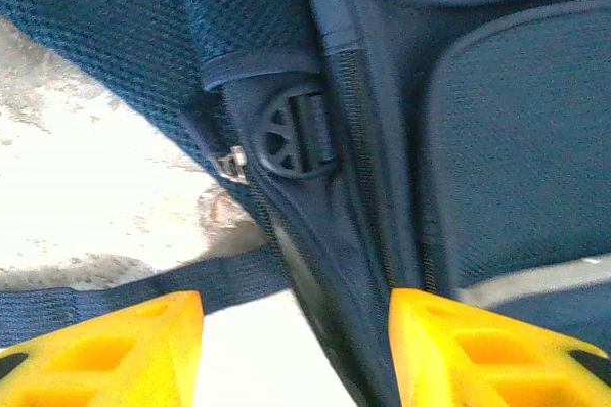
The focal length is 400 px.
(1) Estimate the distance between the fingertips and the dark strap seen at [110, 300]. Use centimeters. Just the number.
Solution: 10.4
